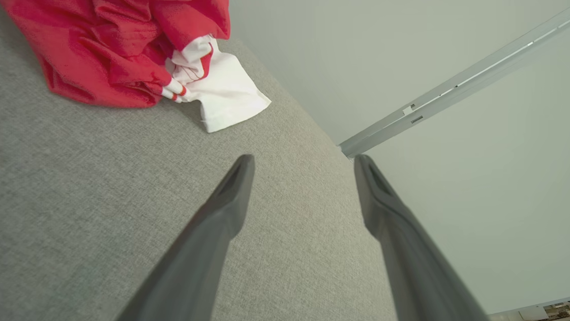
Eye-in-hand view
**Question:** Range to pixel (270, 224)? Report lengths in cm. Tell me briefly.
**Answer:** The range from the camera to pixel (270, 224) is 23 cm.

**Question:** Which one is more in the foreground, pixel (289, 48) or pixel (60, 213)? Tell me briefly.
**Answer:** Of pixel (289, 48) and pixel (60, 213), the one in front from the camera's view is pixel (60, 213).

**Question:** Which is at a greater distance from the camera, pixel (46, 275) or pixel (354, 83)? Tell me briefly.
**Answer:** Measured from the camera, the farther of pixel (46, 275) and pixel (354, 83) is pixel (354, 83).

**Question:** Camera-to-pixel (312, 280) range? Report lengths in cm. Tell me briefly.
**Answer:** The depth of pixel (312, 280) is 24 cm.

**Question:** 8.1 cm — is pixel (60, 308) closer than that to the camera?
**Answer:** No

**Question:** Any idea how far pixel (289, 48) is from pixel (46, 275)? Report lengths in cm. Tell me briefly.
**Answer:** From pixel (289, 48) to pixel (46, 275) it is 68 cm.

